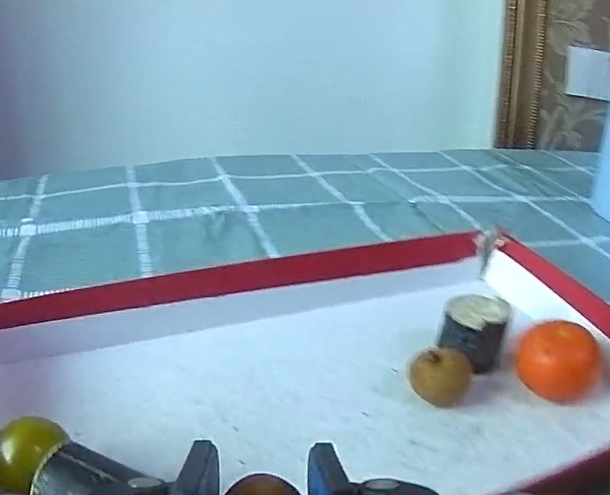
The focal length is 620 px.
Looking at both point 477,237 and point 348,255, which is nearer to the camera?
point 348,255

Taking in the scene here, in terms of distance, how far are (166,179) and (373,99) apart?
2.135 feet

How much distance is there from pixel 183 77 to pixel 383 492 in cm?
109.7

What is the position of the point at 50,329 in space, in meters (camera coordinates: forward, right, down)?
(0.297, -0.129, 0.040)

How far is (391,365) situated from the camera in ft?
1.018

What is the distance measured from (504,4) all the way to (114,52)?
70.0 centimetres

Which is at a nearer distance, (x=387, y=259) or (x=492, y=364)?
(x=492, y=364)

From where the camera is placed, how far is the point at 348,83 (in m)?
1.127

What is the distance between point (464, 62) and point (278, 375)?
966 mm

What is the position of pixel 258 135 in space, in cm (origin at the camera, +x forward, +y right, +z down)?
(116.1, -8.7, -21.1)

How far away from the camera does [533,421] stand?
0.894 ft

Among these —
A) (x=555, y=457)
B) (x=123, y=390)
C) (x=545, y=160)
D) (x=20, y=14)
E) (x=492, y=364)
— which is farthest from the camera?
(x=20, y=14)

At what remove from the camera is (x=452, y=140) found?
45.98 inches

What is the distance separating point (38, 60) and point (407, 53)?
0.691 m

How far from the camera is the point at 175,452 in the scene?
242 mm

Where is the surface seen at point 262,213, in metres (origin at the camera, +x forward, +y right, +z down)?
(0.506, -0.034, -0.028)

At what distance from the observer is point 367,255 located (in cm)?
36.6

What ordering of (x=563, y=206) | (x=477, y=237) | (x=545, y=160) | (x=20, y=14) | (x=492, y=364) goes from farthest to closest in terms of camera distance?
(x=20, y=14) > (x=545, y=160) > (x=563, y=206) > (x=477, y=237) > (x=492, y=364)

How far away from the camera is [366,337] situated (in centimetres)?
33.3

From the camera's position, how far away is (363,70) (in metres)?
1.118

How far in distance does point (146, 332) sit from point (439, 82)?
947mm

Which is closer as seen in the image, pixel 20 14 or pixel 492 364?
pixel 492 364

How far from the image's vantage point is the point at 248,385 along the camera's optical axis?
0.289 m
